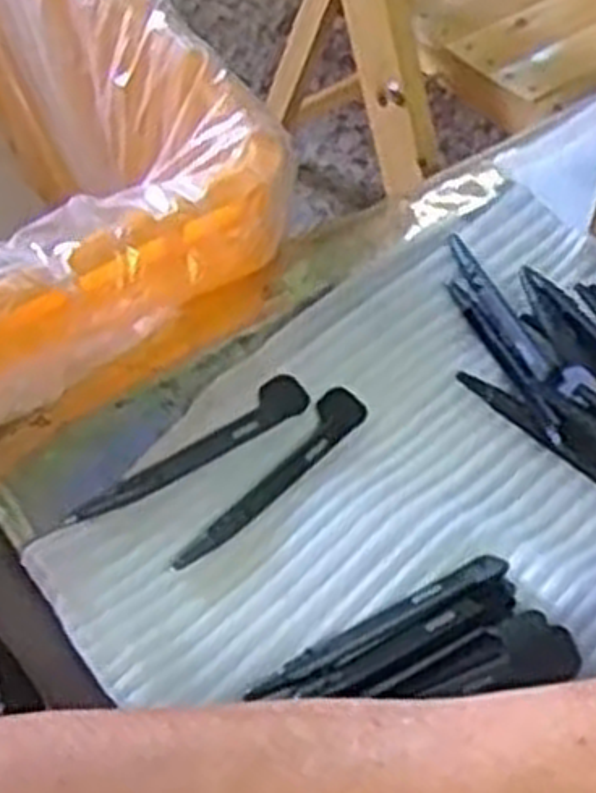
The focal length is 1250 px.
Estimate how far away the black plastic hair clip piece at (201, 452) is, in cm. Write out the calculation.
Endpoints: (69, 517), (304, 388)
Physical size: about 9.7 cm
Size in pixels = sqrt((304 - 69)^2 + (517 - 388)^2) = 268 px
Distance = focal length * physical size / size in pixels = 1250 * 9.7 / 268 = 45.2 cm
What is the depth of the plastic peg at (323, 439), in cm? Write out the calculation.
Endpoints: (179, 570), (354, 395)
Physical size: about 8.8 cm
Size in pixels = sqrt((354 - 179)^2 + (570 - 395)^2) = 247 px
Distance = focal length * physical size / size in pixels = 1250 * 8.8 / 247 = 44.5 cm
